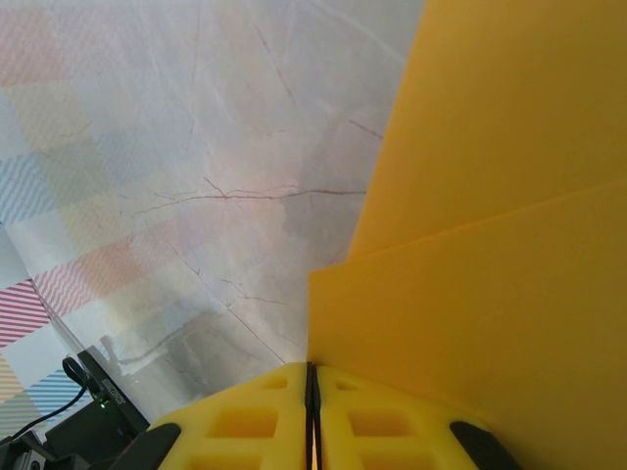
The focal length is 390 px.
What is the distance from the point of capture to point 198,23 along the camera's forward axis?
70mm

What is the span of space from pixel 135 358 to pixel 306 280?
218 millimetres

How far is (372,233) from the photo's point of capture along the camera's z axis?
63 mm

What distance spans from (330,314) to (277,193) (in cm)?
2.7

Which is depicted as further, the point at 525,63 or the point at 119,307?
the point at 119,307

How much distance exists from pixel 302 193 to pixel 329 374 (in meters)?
0.039

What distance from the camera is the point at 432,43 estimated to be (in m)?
0.044

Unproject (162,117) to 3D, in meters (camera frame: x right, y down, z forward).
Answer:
(-0.036, -0.029, 0.093)

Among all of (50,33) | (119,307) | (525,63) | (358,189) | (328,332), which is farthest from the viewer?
(119,307)

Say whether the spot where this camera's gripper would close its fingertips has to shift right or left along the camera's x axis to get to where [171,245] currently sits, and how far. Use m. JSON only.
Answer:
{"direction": "left", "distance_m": 0.046}

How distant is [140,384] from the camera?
282 mm

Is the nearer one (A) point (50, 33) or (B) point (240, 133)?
(B) point (240, 133)

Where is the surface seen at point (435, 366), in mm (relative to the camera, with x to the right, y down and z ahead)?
(21, 22, 65)

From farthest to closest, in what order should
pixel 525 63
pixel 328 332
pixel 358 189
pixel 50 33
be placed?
1. pixel 50 33
2. pixel 328 332
3. pixel 358 189
4. pixel 525 63

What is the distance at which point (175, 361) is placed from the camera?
18.3cm

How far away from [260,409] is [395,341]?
1.07 inches

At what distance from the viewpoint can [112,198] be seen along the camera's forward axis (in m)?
0.145

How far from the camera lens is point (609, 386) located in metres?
0.047

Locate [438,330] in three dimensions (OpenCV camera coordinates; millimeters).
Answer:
(21, 15, 62)

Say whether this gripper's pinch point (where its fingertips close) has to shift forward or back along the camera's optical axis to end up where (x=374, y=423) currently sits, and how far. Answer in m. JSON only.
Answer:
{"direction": "back", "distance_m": 0.024}

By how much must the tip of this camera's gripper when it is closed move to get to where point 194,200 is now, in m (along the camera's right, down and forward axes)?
(-0.031, -0.044, 0.007)

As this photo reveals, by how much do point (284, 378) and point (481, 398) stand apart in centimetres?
3.8

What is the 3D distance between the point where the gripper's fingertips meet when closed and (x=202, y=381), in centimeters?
9.3

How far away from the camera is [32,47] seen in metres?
0.135

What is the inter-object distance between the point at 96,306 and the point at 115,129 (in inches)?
7.77

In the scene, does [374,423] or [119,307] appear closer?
[374,423]

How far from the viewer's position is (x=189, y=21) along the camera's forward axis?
71mm
